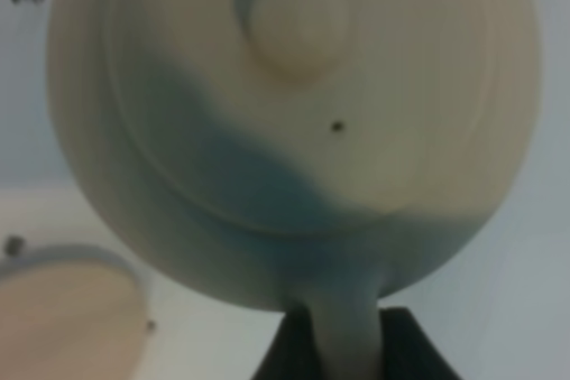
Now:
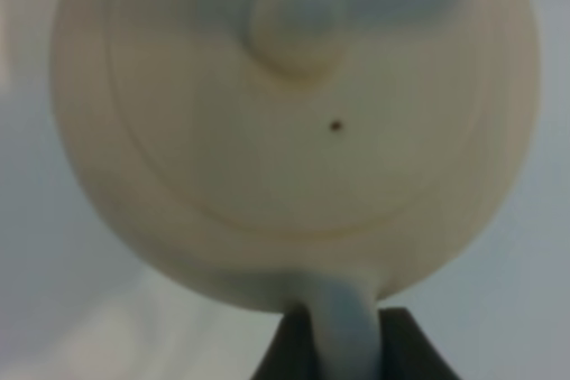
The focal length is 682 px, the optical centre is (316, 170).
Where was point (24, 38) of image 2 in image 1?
out of view
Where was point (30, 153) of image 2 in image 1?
out of view
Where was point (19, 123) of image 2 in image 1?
out of view
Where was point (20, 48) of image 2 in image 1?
out of view
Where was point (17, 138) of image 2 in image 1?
out of view
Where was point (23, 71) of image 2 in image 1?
out of view
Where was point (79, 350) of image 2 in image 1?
out of view
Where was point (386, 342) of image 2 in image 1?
on the gripper
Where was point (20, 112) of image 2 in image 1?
out of view
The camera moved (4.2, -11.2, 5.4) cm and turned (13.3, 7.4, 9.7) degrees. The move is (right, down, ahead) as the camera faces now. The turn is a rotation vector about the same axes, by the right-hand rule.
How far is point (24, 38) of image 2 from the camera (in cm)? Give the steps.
Same point in image 1: out of view, so can't triangulate
Estimated depth ≈ 19.3 cm
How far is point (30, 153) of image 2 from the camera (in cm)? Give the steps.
Same point in image 1: out of view, so can't triangulate
Estimated depth ≈ 20.2 cm
